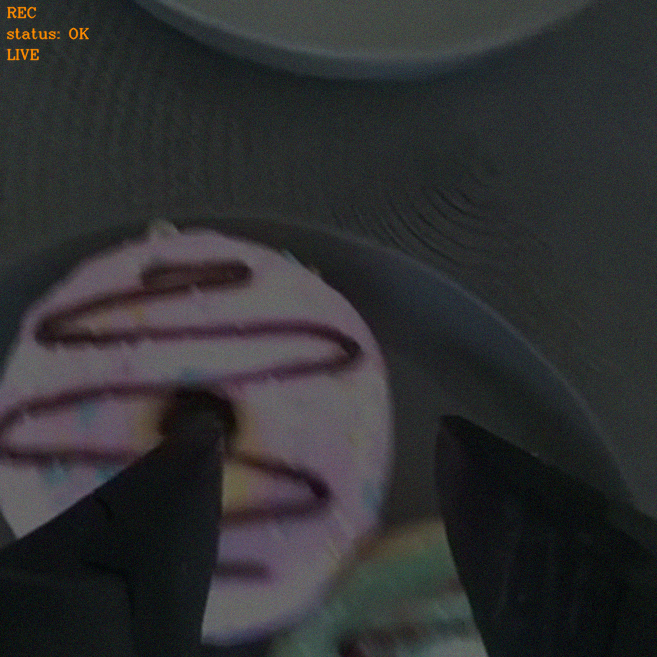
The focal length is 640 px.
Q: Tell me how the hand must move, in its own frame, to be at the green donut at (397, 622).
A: Estimate: 11 mm right, 31 mm down and 6 mm back.
